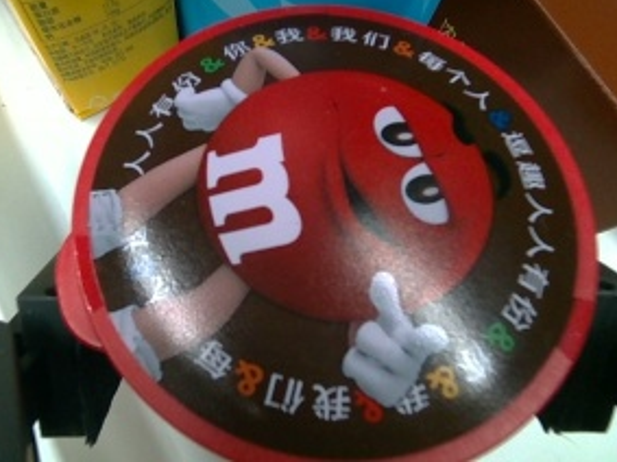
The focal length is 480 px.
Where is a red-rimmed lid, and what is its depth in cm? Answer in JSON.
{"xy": [334, 299], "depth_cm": 4.8}
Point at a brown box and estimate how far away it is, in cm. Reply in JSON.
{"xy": [589, 14], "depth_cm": 11.3}
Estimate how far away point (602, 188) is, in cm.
11.8
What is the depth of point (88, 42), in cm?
12.6
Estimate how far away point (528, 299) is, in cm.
4.9
